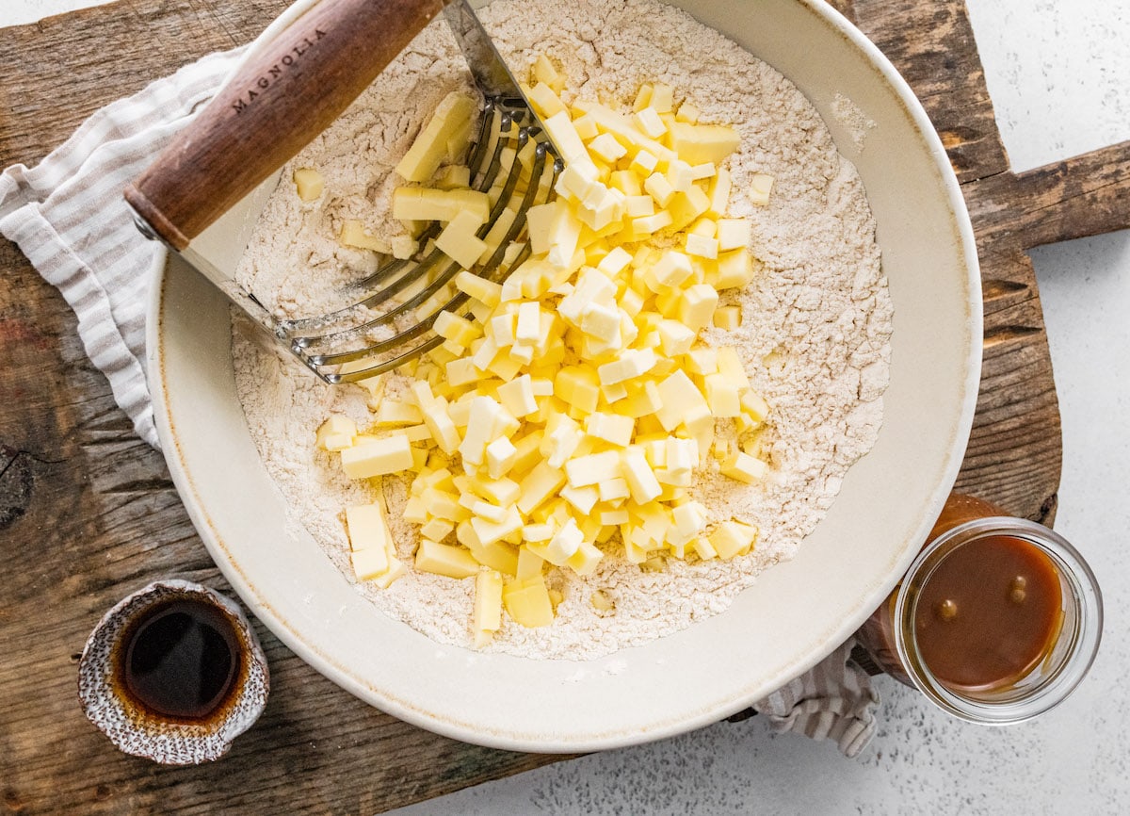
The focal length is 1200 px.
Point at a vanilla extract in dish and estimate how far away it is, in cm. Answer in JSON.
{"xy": [181, 660], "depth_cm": 42.2}
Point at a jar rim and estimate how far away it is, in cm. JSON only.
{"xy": [1073, 595], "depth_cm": 41.8}
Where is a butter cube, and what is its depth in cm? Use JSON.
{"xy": [439, 204], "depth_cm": 40.2}
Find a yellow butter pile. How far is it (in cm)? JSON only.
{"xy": [571, 367], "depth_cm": 41.6}
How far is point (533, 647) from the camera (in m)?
0.414
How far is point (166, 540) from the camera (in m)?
0.426
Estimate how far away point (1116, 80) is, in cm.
51.5
